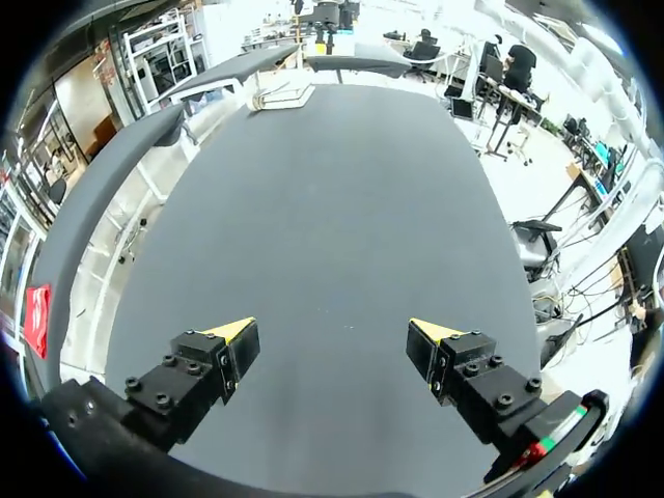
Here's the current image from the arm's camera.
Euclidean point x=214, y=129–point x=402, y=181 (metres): 2.529
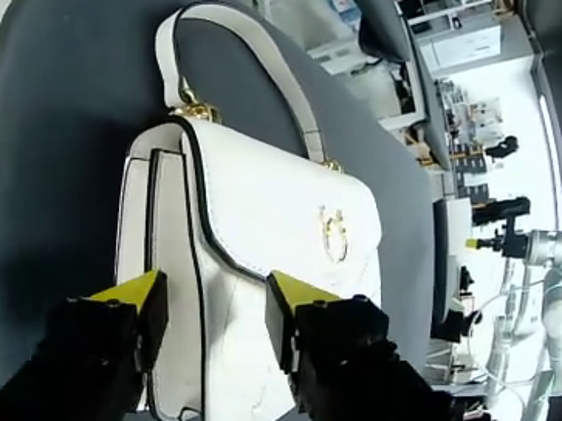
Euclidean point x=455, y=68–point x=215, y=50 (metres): 5.645
